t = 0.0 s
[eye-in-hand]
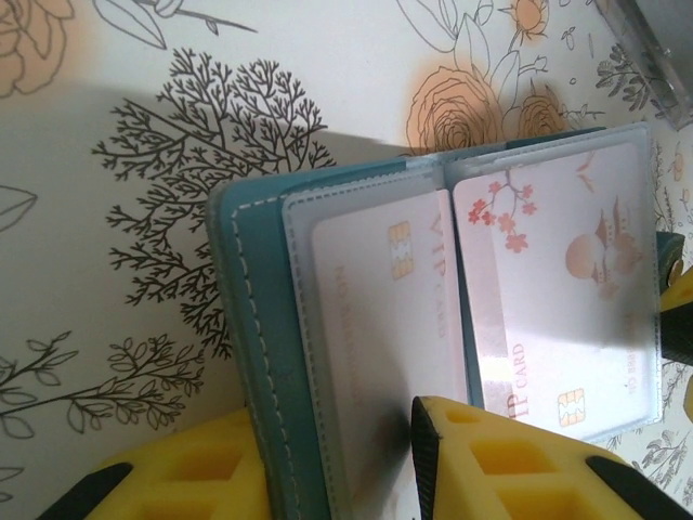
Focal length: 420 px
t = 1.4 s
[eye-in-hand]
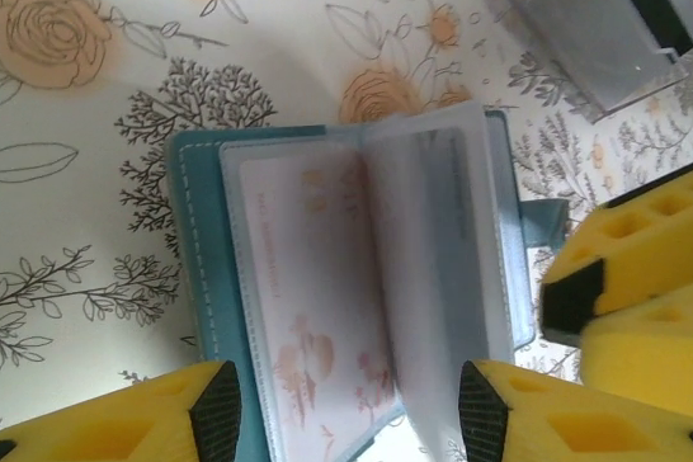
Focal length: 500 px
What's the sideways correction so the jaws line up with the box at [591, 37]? It comes to 11.6 cm right.
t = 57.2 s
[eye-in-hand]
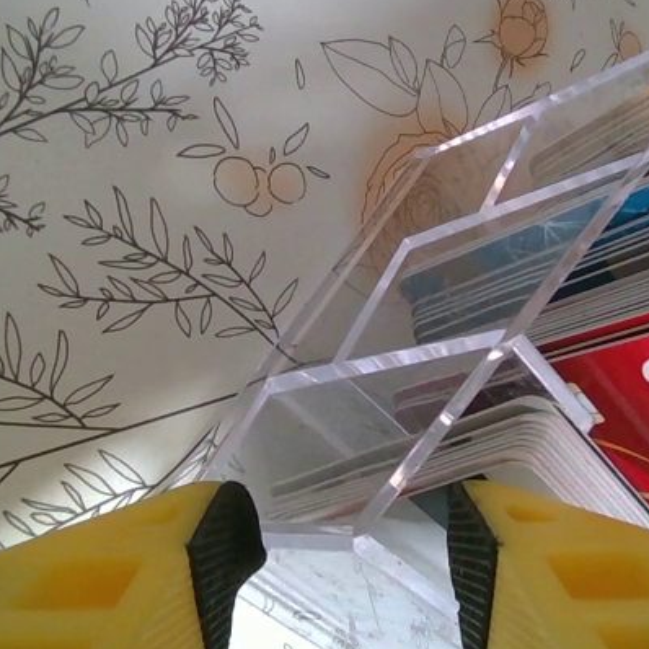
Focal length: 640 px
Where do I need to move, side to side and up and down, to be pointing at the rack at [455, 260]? Shift it 2.0 cm right and 2.7 cm up.
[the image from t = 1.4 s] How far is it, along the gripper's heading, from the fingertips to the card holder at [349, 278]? The card holder at [349, 278] is 4.6 cm ahead.
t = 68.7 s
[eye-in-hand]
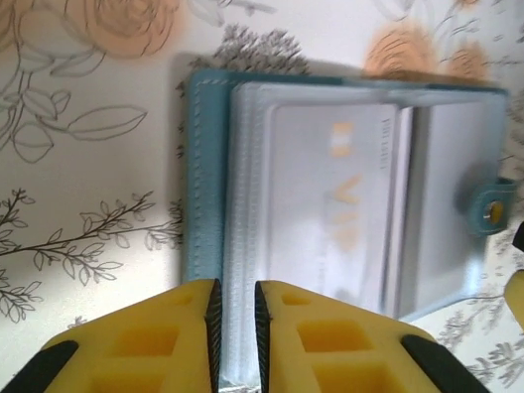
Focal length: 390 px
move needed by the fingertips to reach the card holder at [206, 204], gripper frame 0.9 cm left, 0.9 cm up and 2.7 cm forward.
